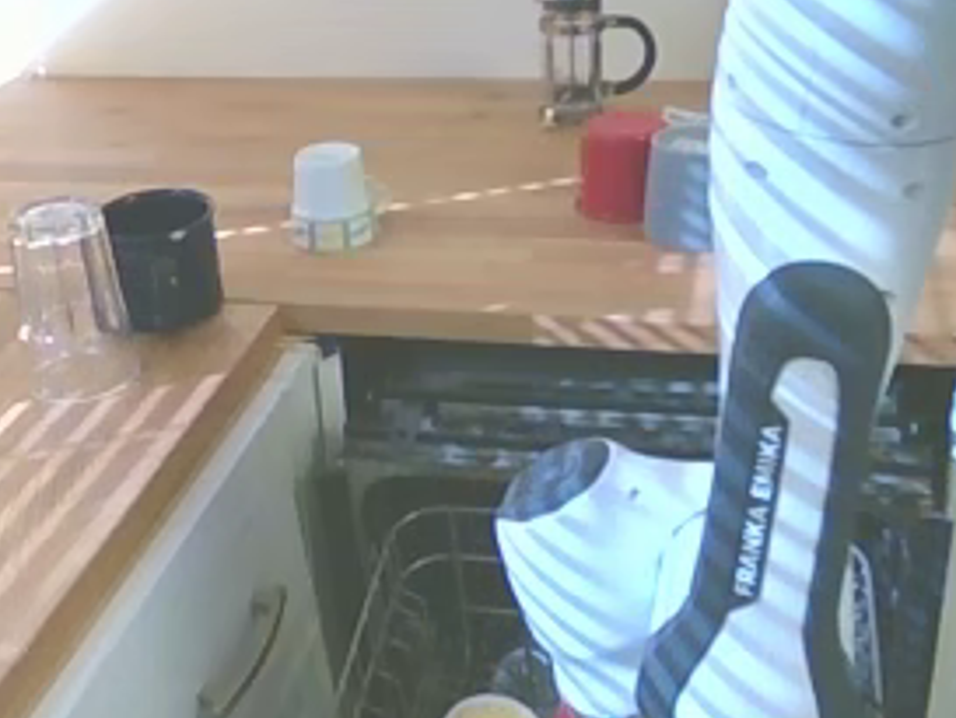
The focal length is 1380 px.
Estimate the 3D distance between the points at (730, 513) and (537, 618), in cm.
16.7
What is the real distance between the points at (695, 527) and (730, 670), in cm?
9.7
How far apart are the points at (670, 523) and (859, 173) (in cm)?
22.7
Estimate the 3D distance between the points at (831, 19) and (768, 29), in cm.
2.8
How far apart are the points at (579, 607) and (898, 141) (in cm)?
29.2
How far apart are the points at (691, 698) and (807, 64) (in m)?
0.286
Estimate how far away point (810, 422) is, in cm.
58.2
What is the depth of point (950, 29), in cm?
55.5
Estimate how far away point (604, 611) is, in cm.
71.5
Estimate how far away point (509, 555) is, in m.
0.730
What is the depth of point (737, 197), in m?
0.606
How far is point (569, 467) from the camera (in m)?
0.731
